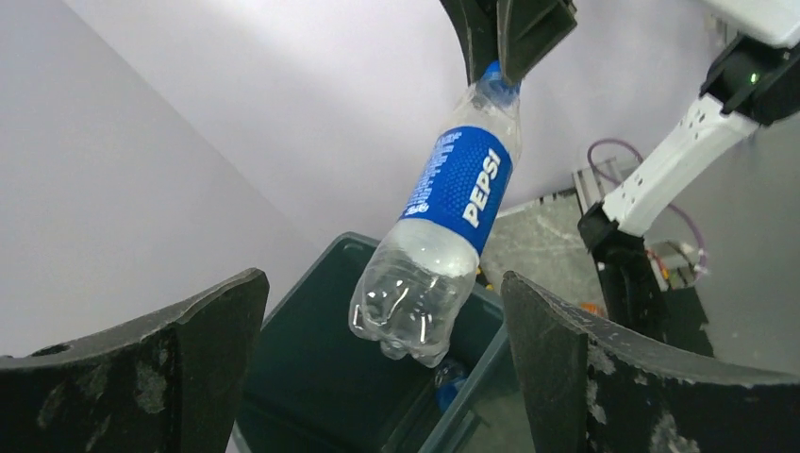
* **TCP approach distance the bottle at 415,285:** 2.7 cm.
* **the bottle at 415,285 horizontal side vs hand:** Right.
